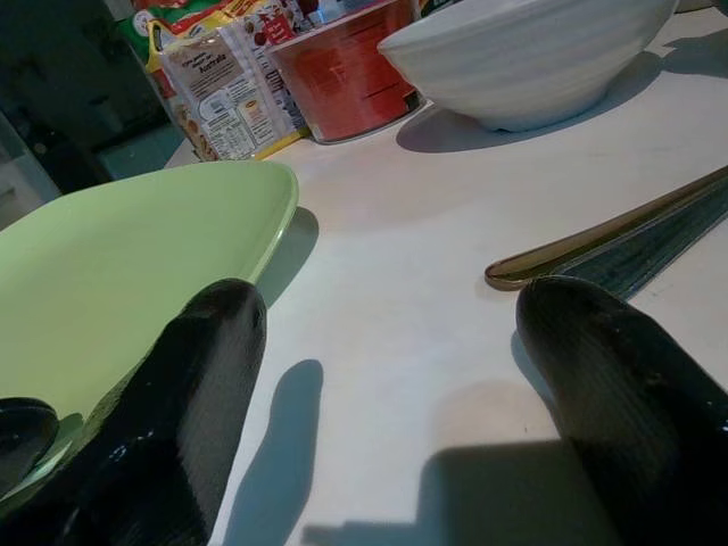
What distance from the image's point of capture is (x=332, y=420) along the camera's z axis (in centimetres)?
12.1

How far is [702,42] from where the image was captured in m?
0.256

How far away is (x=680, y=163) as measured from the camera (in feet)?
0.530

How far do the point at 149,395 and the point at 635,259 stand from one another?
122 mm

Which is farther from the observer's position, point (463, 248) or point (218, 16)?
point (218, 16)

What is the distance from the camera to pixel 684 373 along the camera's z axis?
0.063m

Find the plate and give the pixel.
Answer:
(126, 261)

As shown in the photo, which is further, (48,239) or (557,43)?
(48,239)

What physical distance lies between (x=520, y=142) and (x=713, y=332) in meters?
0.153

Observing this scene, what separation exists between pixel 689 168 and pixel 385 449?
5.60 inches

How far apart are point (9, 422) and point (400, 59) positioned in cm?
21.3

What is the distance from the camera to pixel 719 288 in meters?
0.111

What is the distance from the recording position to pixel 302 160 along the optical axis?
1.215 feet

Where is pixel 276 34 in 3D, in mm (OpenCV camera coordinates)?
(-79, -210, 405)

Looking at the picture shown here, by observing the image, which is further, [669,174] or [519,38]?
[519,38]

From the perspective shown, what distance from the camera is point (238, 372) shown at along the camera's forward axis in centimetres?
8.7

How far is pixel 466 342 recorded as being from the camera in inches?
5.00

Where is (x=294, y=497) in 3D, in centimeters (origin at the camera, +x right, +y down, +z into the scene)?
(-1.6, 5.3, 10.5)
